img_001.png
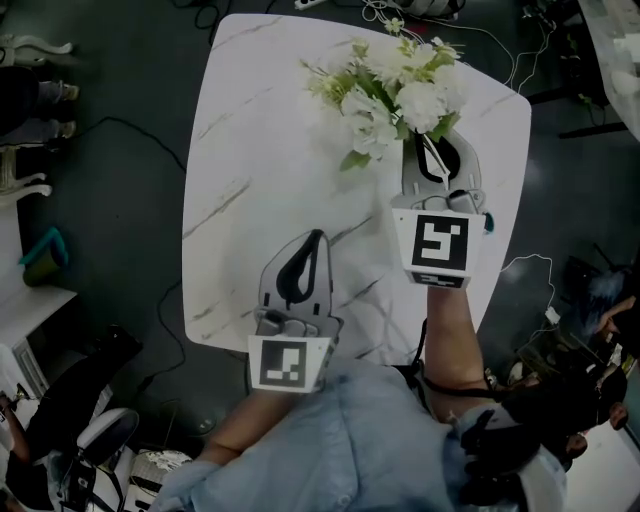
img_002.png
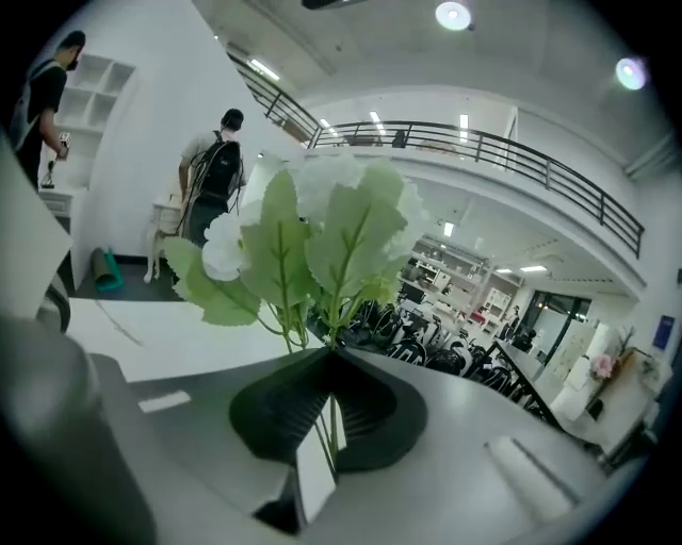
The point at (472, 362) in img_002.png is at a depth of 1.3 m.
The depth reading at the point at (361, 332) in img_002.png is 1.8 m.
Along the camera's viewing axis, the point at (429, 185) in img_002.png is 2.3 m out.
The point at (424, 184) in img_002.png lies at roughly 2.3 m from the camera.
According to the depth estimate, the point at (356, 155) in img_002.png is 2.7 m from the camera.
